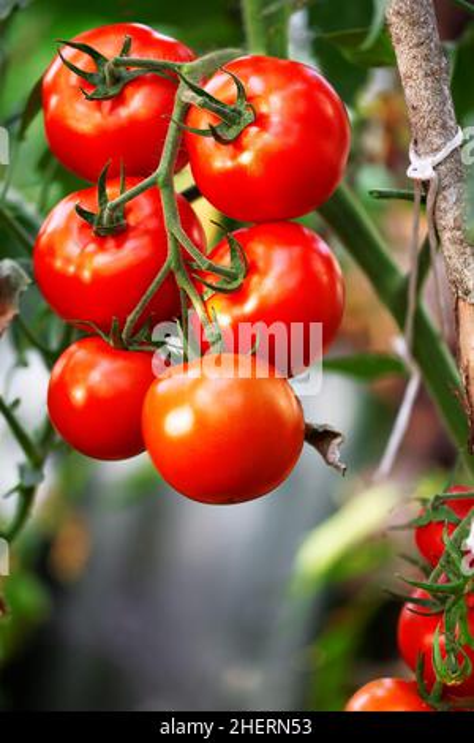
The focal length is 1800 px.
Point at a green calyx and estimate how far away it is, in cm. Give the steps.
Location: (111, 70)
Edge pixels: (63, 64), (171, 73)
Apparent size = sqrt((171 - 63)**2 + (73 - 64)**2) = 108 px
Physical size ~ 4.3 cm
Distance = focal length * physical size / apparent size = 1800 * 4.3 / 108 = 71.7 cm
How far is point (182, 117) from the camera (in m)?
0.687
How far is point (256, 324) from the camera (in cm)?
68.7
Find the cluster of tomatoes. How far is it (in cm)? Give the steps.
Location: (125, 261)
Edge pixels: (187, 48), (187, 494)
Apparent size = 494 - 48 = 446 px
Physical size ~ 17.3 cm
Distance = focal length * physical size / apparent size = 1800 * 17.3 / 446 = 69.8 cm
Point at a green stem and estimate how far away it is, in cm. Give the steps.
Location: (169, 222)
Edge pixels: (128, 342), (182, 82)
Apparent size = sqrt((182 - 128)**2 + (342 - 82)**2) = 266 px
Physical size ~ 9.9 cm
Distance = focal length * physical size / apparent size = 1800 * 9.9 / 266 = 67.0 cm
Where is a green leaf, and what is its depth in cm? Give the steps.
Location: (365, 367)
Edge pixels: (324, 365), (405, 369)
Apparent size = sqrt((405 - 324)**2 + (369 - 365)**2) = 81 px
Physical size ~ 4.3 cm
Distance = focal length * physical size / apparent size = 1800 * 4.3 / 81 = 95.6 cm
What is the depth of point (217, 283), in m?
0.686
